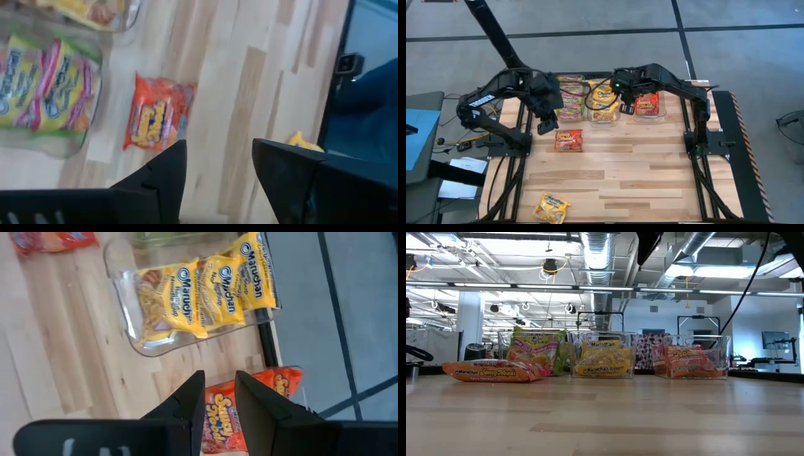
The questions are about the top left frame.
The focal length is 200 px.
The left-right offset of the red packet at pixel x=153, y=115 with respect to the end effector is 9.6 centimeters left.
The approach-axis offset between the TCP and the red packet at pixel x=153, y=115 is 24.1 centimeters.
